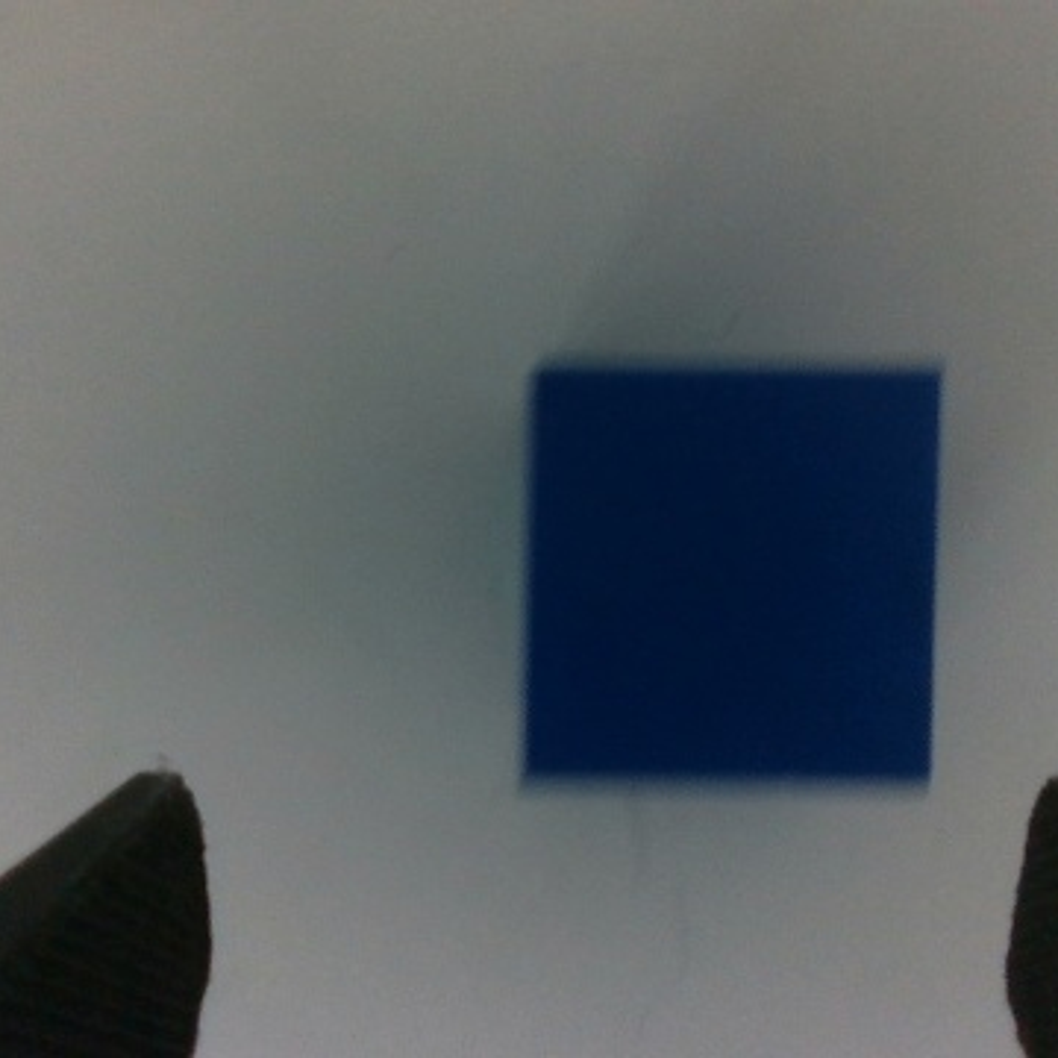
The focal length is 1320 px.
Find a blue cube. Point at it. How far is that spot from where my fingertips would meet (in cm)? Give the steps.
Where the fingertips would meet: pixel (597, 894), depth ≈ 11.9 cm
Blue cube: pixel (733, 486), depth ≈ 18.2 cm
Ahead = object depth − fingertip depth = 18.2 − 11.9 = 6.3 cm
Right of the fingertips ≈ 2.3 cm
Down from the fingertips ≈ -3.9 cm
Total distance = √(ahead² + right² + down²) = √(6.3² + 2.3² + (-3.9)²) = 7.8 cm
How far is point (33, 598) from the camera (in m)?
0.210
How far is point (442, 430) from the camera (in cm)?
20.9
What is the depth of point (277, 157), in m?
0.208
